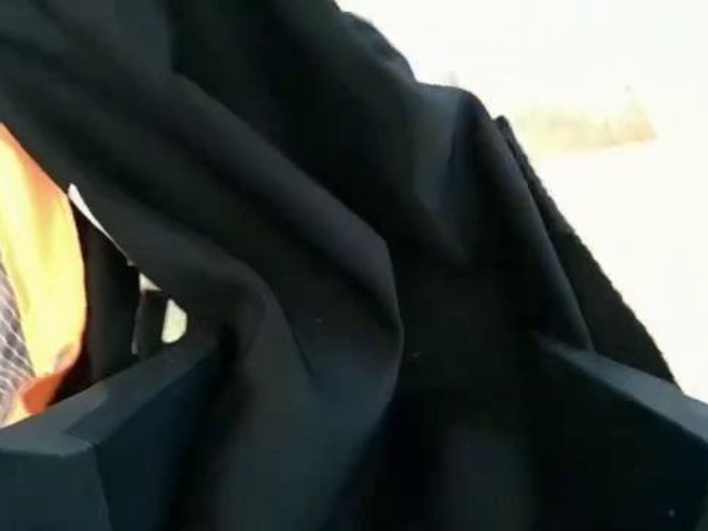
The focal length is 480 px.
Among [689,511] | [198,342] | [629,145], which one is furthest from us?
[629,145]

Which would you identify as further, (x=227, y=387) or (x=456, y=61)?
(x=456, y=61)

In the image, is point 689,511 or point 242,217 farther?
point 242,217

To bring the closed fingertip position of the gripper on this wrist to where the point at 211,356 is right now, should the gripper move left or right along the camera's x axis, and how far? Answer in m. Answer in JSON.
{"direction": "left", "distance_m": 0.032}

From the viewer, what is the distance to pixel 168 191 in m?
0.110

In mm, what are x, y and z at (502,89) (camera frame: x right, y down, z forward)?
(60, -71, 196)

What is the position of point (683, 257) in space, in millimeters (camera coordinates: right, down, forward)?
(95, -2, 142)

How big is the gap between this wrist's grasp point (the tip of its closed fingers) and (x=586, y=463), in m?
0.046

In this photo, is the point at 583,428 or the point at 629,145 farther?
the point at 629,145

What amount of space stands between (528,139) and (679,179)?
4.9 cm

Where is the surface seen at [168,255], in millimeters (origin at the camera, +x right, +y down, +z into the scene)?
(-41, -2, 104)

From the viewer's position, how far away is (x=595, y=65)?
19.5 cm

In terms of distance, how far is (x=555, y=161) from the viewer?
170 mm

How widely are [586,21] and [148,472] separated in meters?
0.237

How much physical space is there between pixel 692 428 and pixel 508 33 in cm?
20.1

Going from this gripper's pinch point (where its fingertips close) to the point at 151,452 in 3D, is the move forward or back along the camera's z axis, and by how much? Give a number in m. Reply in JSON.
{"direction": "back", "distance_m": 0.041}

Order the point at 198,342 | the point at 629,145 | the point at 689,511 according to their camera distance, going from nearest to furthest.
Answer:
the point at 689,511
the point at 198,342
the point at 629,145

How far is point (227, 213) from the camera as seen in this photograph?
11.0 centimetres

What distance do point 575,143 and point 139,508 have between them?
0.172 meters

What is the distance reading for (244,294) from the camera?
0.333 ft

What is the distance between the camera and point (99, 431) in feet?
0.194

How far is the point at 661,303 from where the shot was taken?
13.6 cm

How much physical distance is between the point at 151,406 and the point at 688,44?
22.7 centimetres

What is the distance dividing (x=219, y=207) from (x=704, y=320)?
13.0 centimetres

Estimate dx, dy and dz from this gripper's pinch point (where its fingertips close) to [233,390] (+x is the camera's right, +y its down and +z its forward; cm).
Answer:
(-2.9, 0.5, -1.6)

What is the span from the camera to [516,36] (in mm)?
216

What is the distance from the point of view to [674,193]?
0.154 metres
